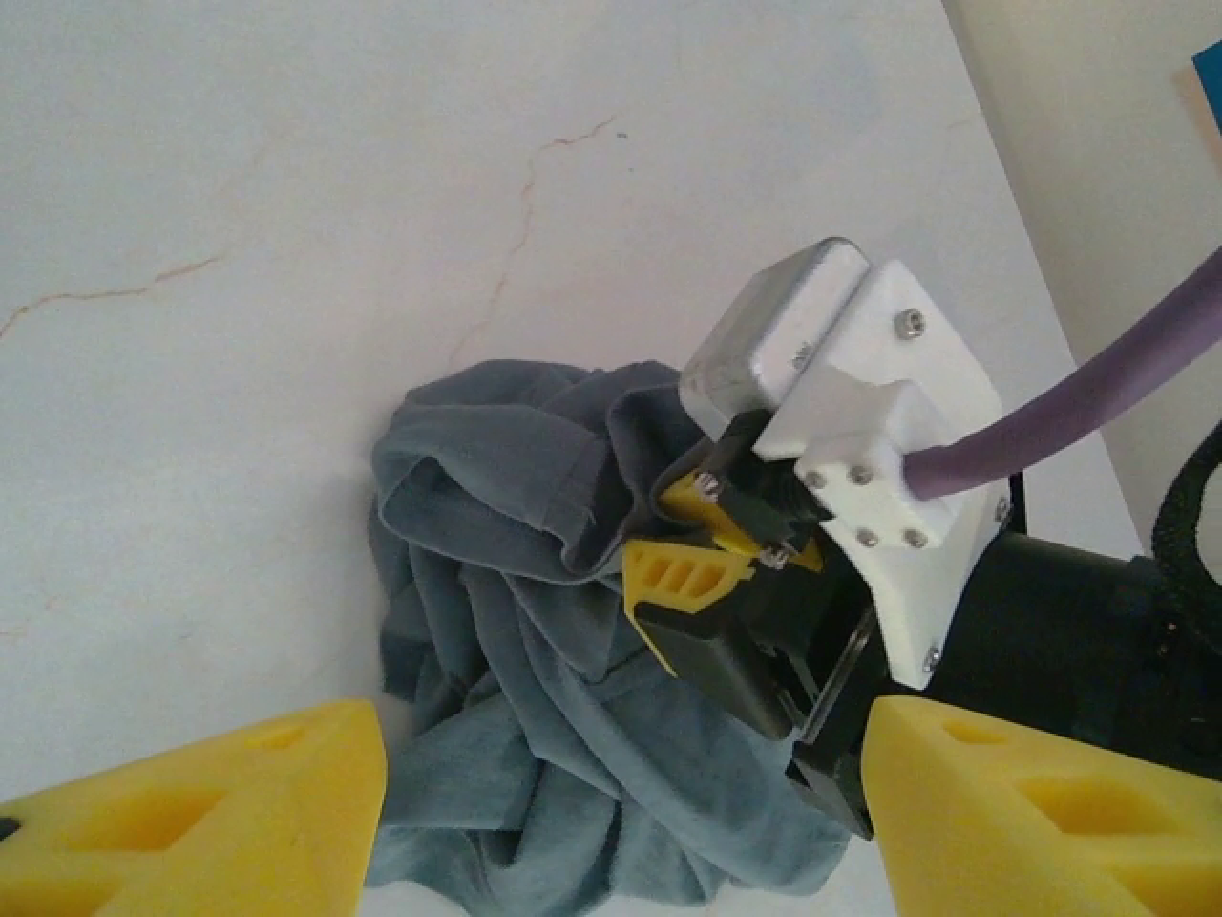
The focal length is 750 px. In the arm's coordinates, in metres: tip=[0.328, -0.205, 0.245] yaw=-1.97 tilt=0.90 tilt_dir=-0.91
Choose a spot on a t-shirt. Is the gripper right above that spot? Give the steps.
T-shirt: at (506, 640)
Where the gripper would land: (309, 707)
Error right in the image: about 0.048 m
Error up in the image: about 0.021 m
Image right, in the arm's axes = (cos(yaw), sin(yaw)) = (cos(-1.97), sin(-1.97)) = (-0.389, -0.921)
Image up, in the arm's axes = (-sin(yaw), cos(yaw)) = (0.921, -0.389)
Move = error right * image right + error up * image up = 0.048 * (-0.389, -0.921) + 0.021 * (0.921, -0.389) = (0.001, -0.052) m
Target = tip + move = (0.328, -0.205) + (0.001, -0.052) = (0.329, -0.257) m
Distance to move = sqrt(0.001^2 + (-0.052)^2) = 0.052 m
Lined up (within 0.02 m)? 0.052 >= 0.02, so no
